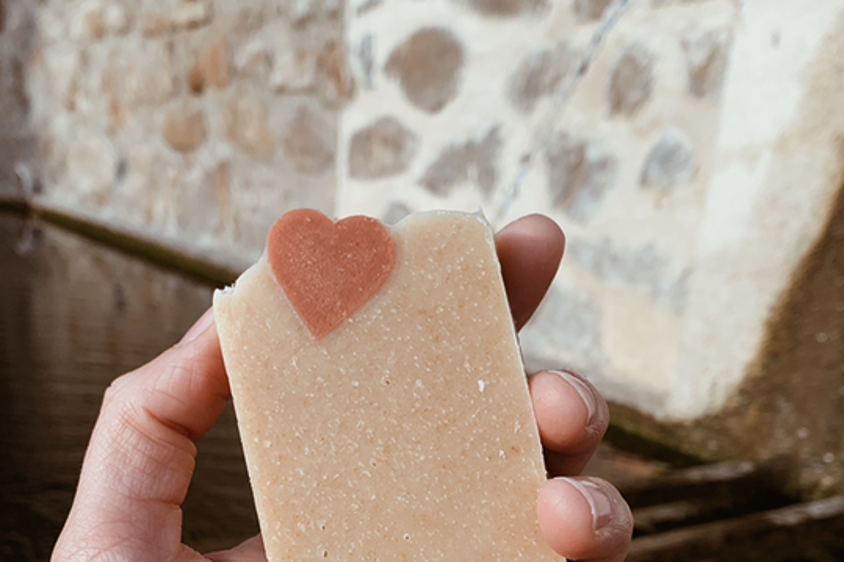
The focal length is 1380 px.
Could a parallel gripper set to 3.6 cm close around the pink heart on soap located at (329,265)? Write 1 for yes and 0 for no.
1
